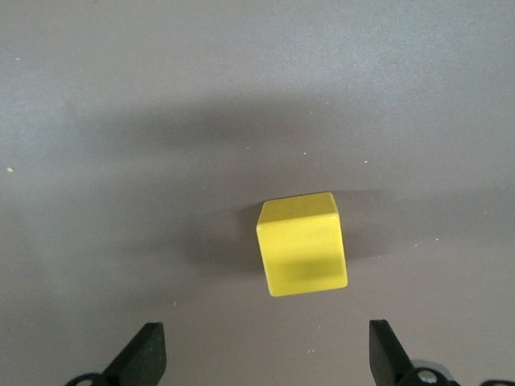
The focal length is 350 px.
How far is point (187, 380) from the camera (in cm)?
30.3
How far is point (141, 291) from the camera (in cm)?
27.8
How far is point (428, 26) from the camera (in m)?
0.213
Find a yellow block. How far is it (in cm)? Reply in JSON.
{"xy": [299, 231], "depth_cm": 20.8}
